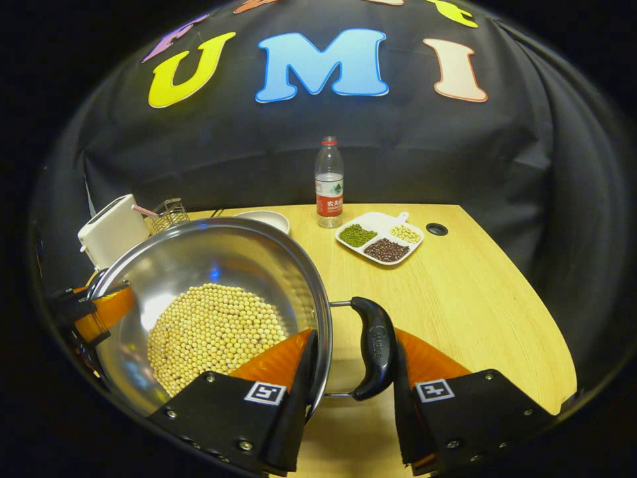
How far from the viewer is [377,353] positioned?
0.323 ft

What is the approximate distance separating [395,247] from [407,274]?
0.237 ft

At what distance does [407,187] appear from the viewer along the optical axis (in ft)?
1.775

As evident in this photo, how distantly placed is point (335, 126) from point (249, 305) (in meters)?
0.494

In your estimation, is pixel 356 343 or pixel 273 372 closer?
pixel 273 372

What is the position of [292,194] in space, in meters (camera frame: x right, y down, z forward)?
(-0.077, -0.145, 0.595)

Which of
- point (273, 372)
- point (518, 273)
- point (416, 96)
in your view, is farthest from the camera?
point (416, 96)

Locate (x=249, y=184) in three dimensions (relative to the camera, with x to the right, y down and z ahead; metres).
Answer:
(-0.205, -0.179, 0.586)

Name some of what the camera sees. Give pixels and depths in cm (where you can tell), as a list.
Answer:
- wooden table (484, 299): 26.3 cm
- pot (218, 259): 24.1 cm
- water bottle (329, 174)

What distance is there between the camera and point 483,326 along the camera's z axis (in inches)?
8.71

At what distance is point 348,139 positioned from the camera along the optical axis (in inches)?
19.25

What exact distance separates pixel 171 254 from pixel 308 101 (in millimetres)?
492

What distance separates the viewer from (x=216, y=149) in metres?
0.521

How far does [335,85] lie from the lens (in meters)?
0.404

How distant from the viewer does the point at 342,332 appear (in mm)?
262

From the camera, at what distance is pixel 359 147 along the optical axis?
496mm

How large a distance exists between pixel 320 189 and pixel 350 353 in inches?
13.84
